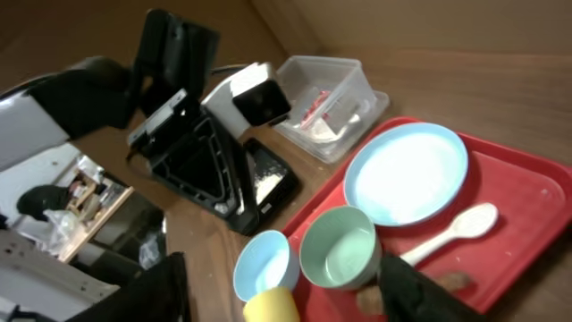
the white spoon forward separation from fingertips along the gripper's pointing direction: 0.204 metres
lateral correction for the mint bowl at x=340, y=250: right
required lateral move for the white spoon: right
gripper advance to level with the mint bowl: 0.266 metres
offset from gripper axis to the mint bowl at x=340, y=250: right 0.083 metres, down 0.230 metres
